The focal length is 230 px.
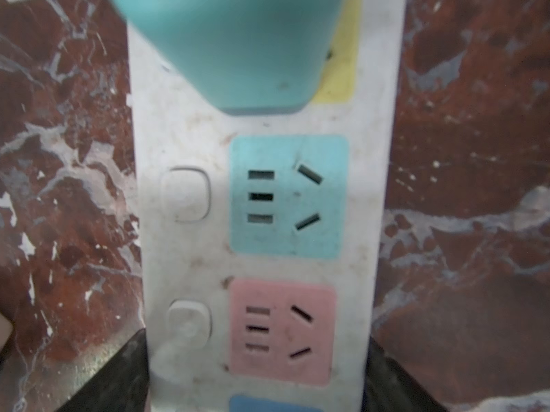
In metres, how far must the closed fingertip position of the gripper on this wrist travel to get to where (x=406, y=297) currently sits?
0.070

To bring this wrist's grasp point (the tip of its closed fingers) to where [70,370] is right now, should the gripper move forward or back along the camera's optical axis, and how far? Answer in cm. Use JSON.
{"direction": "forward", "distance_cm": 2.6}

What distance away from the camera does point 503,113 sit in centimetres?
9.5

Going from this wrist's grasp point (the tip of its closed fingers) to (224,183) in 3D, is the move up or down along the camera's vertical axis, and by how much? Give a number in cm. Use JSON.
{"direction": "up", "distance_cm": 5.7}

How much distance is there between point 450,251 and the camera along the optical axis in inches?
4.05

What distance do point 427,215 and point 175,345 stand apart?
0.103 meters

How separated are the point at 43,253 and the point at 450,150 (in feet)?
0.633

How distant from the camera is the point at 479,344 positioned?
108mm

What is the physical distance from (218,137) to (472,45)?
9.5 centimetres

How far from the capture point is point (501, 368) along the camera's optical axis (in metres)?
0.110

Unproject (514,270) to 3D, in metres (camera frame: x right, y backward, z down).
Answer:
(0.093, -0.103, 0.024)

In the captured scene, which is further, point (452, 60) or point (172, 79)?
point (452, 60)

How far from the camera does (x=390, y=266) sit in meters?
0.104

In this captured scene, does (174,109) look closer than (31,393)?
Yes

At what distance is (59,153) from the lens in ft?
0.331

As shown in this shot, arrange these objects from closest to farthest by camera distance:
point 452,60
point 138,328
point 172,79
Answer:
point 172,79, point 452,60, point 138,328

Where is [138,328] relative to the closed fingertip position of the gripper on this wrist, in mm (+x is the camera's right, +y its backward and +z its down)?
(-59, -20, 8)

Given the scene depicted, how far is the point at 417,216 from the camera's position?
0.331 ft

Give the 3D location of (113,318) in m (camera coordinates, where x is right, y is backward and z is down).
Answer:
(-0.085, -0.113, 0.055)

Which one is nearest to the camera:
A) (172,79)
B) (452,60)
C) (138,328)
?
(172,79)

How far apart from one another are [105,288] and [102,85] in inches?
3.64

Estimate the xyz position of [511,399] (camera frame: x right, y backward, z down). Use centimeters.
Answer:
(10.0, -11.2, 7.8)

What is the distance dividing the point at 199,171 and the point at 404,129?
0.079 m

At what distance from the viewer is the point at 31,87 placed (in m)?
0.097

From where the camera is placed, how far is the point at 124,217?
0.344 feet

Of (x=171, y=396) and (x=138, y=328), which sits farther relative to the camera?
(x=138, y=328)
